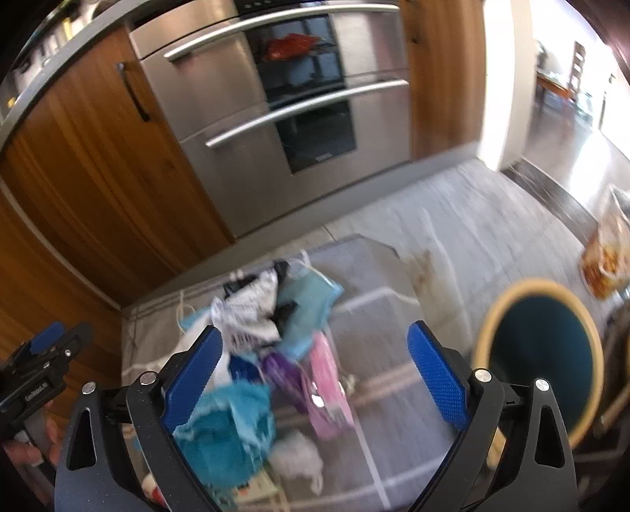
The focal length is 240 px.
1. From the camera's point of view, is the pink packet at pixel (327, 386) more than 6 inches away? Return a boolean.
true
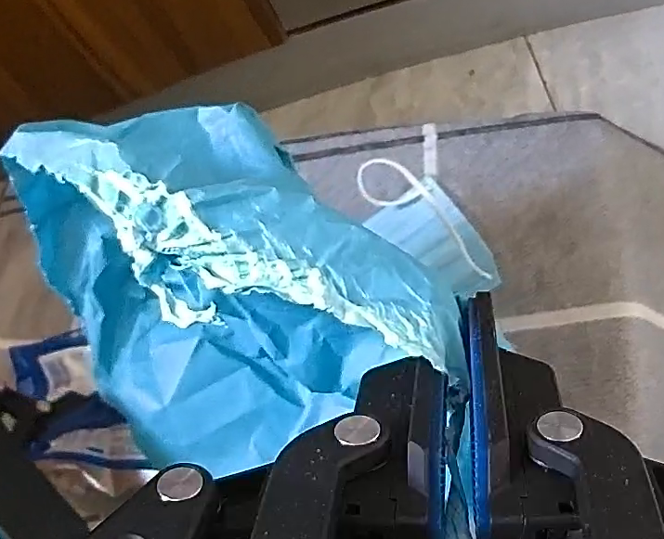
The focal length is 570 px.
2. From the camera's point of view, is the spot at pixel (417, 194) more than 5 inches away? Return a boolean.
true
